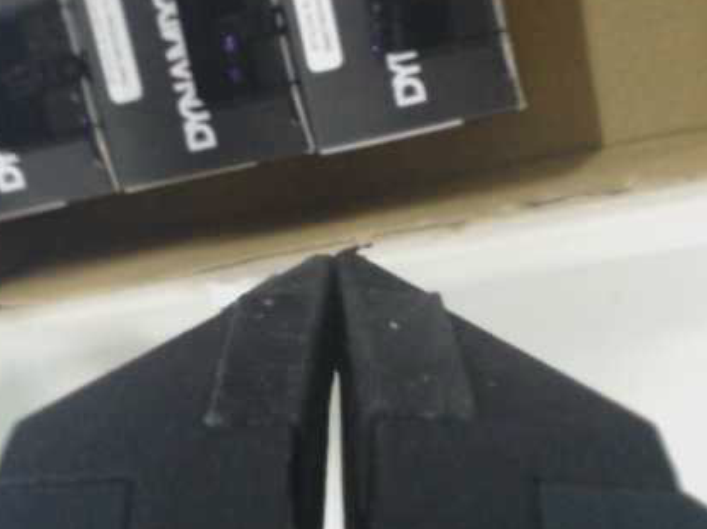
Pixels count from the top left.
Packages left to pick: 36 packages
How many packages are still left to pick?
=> There are 36 packages left to pick.
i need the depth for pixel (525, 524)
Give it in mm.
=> 79 mm
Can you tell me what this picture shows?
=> A black two-fingered gripper points toward a brown cardboard box holding a row of dark packages with white lettering, next to a pale surface.
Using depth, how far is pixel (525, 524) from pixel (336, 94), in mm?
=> 182 mm
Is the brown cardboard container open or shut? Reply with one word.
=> Open
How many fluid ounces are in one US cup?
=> 8 fluid ounces
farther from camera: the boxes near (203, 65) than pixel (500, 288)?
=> No
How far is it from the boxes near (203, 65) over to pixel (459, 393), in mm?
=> 172 mm
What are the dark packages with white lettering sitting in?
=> They are sitting in a brown cardboard box.
